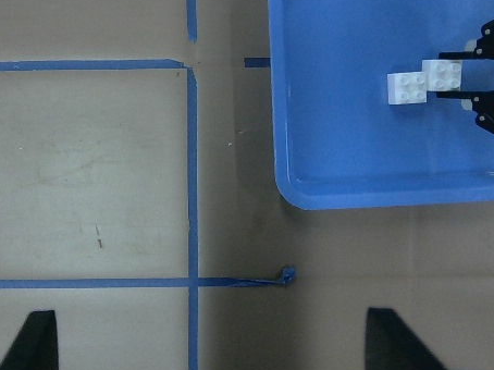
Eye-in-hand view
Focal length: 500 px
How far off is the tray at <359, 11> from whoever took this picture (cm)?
53.2cm.
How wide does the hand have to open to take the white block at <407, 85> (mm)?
37mm.
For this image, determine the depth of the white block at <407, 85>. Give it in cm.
51.7cm.
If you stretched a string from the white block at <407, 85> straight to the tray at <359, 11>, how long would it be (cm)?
9.2cm.
